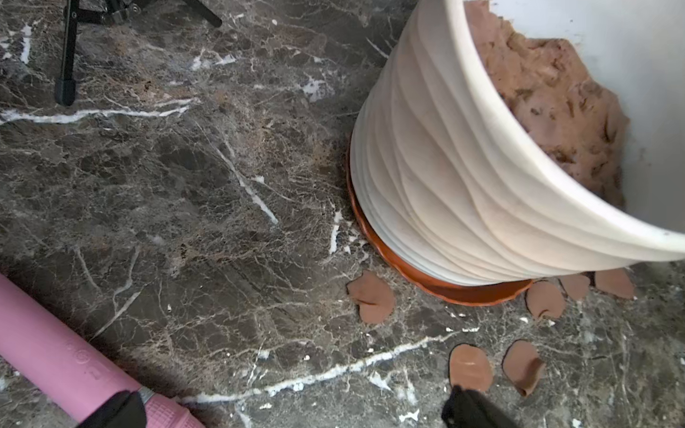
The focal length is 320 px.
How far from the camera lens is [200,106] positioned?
0.287 meters

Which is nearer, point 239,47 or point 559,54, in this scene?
point 559,54

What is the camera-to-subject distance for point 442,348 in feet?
0.955

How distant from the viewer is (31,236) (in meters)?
0.211

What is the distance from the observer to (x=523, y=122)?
237 mm

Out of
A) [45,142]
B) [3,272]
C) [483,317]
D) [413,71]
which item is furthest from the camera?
[483,317]

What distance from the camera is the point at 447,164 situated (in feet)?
0.574

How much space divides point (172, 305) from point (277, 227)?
0.337 feet

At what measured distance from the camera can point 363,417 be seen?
0.252m

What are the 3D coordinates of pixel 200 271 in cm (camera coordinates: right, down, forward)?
(-11.6, 4.3, 24.4)

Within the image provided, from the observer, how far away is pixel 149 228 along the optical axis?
241 millimetres

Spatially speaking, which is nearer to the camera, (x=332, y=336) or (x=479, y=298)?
(x=332, y=336)

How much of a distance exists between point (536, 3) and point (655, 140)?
0.123 meters

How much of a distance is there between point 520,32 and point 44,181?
1.308 feet

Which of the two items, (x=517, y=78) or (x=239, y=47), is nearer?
(x=517, y=78)

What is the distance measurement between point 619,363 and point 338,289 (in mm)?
283

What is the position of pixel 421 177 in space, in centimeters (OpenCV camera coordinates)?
(4.4, -2.0, 19.4)

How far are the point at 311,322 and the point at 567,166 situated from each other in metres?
0.208

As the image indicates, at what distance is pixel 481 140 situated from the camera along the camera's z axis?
15.1 cm

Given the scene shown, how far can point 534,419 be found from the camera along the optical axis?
0.298 meters

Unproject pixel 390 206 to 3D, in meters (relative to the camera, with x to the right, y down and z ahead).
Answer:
(0.032, -0.005, 0.232)

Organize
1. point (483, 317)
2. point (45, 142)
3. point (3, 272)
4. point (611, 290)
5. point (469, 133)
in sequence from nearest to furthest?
point (469, 133) < point (3, 272) < point (45, 142) < point (483, 317) < point (611, 290)

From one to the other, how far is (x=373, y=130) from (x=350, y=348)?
6.43 inches
